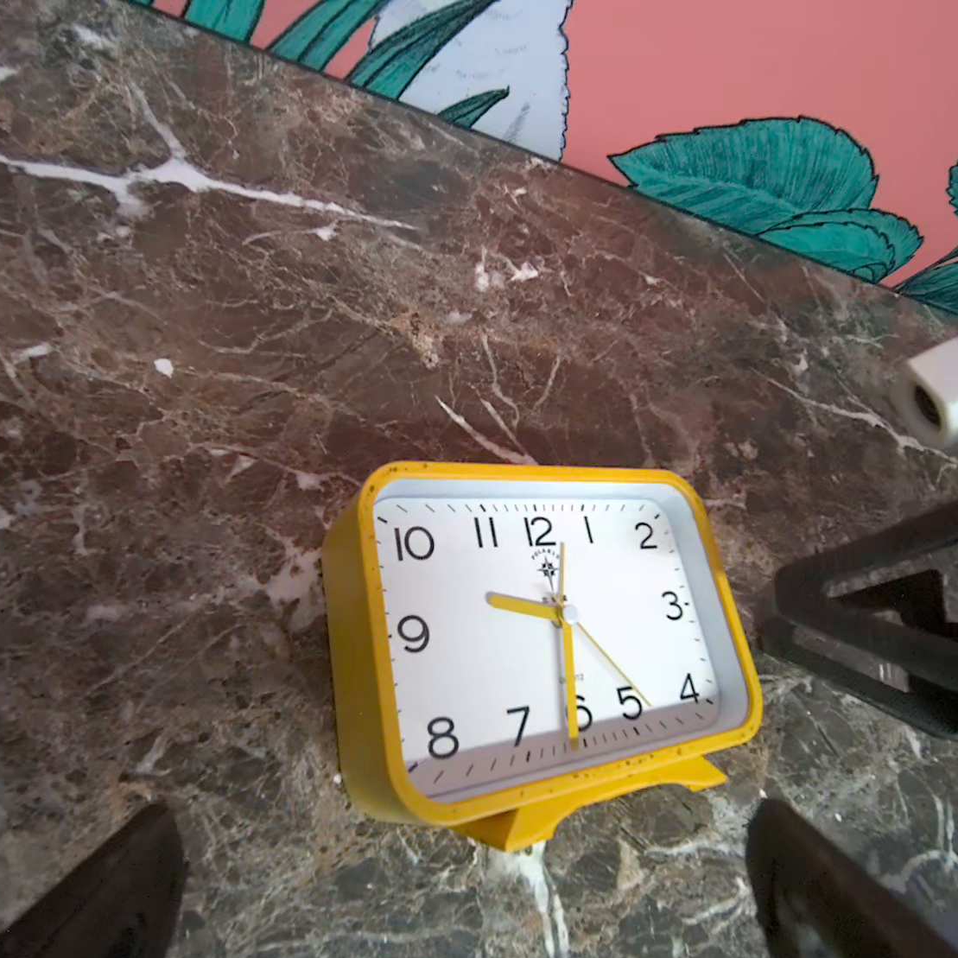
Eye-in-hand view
What's the horizontal offset of the yellow clock at pixel (540,656) from the tool tip in this view? Answer: About 27 mm right.
Going 70 mm along the direction the fingers point: short of the yellow clock at pixel (540,656) still? Answer yes or no. Answer: Yes.
